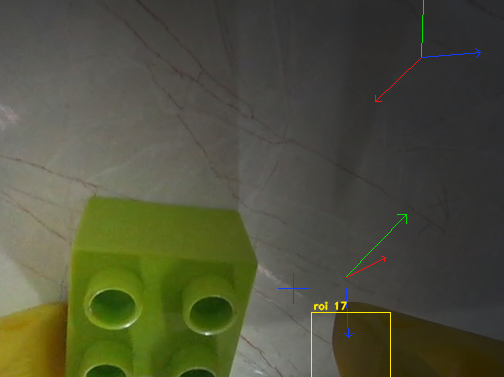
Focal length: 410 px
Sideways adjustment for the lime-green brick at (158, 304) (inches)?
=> left by 0.3
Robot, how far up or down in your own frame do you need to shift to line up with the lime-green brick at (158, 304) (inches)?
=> up by 0.9
